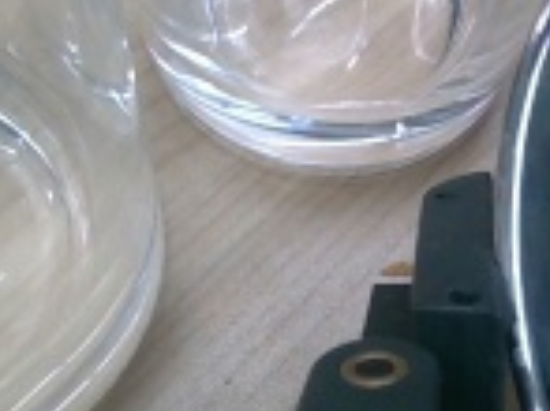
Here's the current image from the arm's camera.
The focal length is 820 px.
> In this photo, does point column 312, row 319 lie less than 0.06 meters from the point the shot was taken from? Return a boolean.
False
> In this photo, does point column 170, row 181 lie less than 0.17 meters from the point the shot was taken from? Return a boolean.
True
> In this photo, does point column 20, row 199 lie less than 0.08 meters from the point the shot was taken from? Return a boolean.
False
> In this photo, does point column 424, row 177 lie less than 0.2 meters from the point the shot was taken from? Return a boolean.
True
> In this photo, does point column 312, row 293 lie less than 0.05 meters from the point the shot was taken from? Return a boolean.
False
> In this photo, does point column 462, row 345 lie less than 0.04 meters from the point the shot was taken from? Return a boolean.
False
